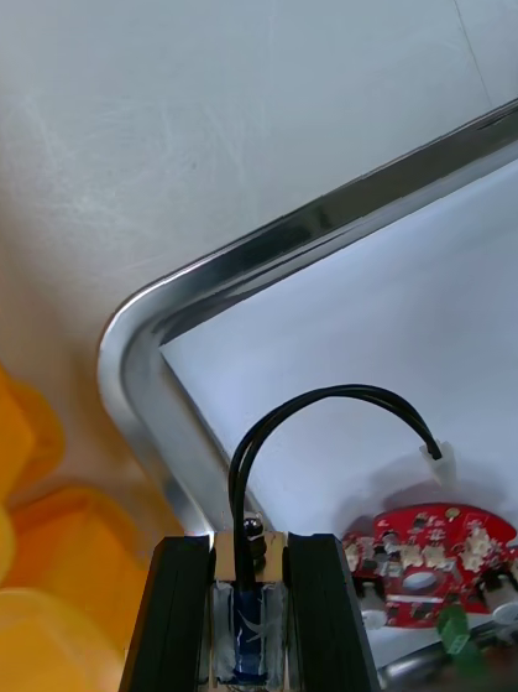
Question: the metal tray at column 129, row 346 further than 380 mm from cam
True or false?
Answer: false

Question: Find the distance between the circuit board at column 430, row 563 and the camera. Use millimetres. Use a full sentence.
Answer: Measured from the camera, the circuit board at column 430, row 563 is 223 mm away.

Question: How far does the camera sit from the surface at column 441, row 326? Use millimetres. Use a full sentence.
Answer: The camera is separated from the surface at column 441, row 326 by 203 mm.

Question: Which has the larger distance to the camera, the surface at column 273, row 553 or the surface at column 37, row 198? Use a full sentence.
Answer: Of the two, the surface at column 273, row 553 and the surface at column 37, row 198, the farther is the surface at column 37, row 198.

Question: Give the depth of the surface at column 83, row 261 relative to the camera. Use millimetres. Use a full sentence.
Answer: The surface at column 83, row 261 lies at roughly 193 mm from the camera.

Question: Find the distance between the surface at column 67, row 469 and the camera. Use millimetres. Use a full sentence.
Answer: From where the picture was taken, the surface at column 67, row 469 is about 223 mm away.

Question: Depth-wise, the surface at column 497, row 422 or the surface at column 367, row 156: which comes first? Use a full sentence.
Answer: Between the surface at column 497, row 422 and the surface at column 367, row 156, the one more in the foreground is the surface at column 367, row 156.

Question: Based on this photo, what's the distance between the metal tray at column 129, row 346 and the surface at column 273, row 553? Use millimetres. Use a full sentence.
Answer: The estimated distance from the surface at column 273, row 553 to the metal tray at column 129, row 346 is 98 mm.

